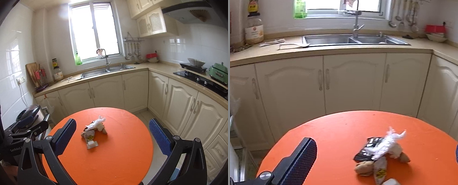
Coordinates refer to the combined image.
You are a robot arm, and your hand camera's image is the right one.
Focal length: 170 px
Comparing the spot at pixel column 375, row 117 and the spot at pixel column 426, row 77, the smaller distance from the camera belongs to the spot at pixel column 375, row 117.
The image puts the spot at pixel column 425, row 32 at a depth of 1.94 m.
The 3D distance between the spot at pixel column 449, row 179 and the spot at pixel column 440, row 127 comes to 1.34 m.
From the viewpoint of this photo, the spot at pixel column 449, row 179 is 0.32 m away.
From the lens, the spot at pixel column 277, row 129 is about 1.43 m away.
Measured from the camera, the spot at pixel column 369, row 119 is 0.57 m away.
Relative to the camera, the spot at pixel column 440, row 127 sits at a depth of 1.46 m.
